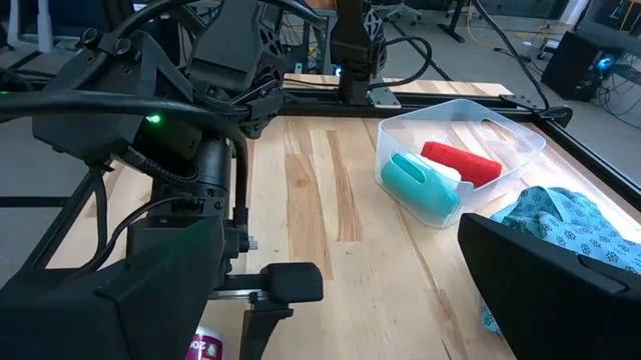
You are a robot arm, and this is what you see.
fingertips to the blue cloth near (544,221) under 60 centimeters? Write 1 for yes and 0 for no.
1

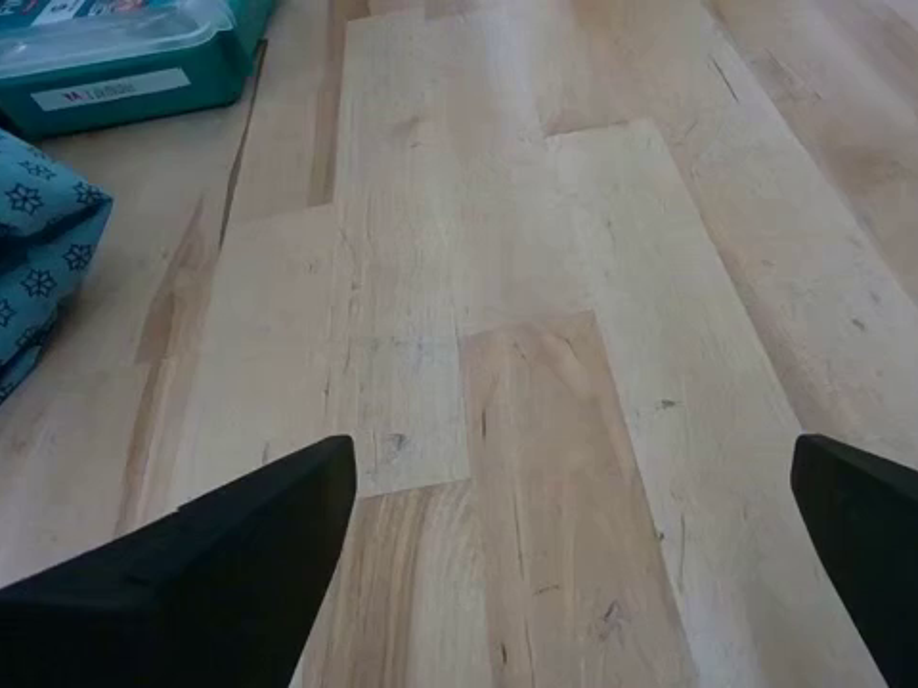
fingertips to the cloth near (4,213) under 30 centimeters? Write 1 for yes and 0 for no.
1

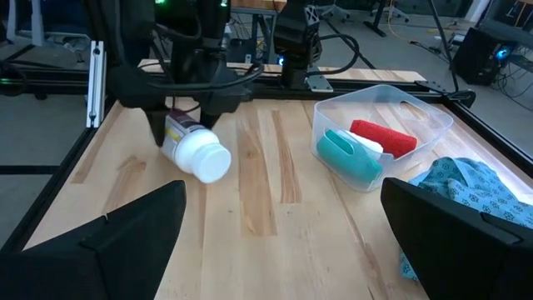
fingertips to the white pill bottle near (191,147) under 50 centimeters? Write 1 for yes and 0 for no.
1

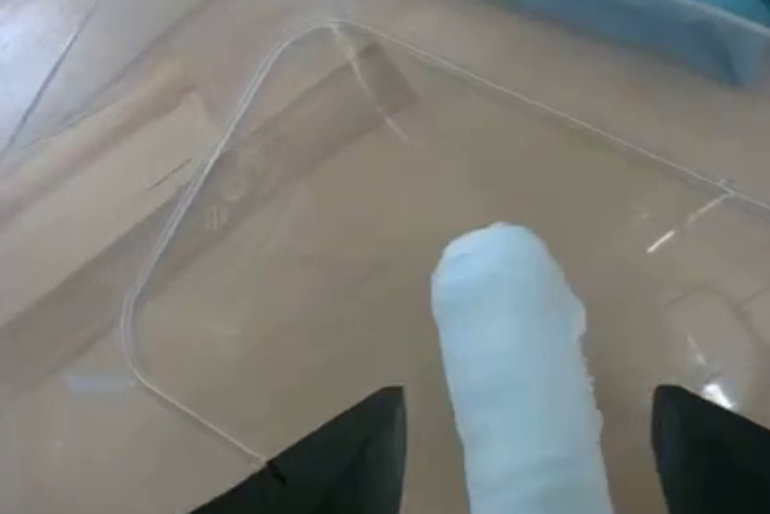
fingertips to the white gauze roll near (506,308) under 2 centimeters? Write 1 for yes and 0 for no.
0

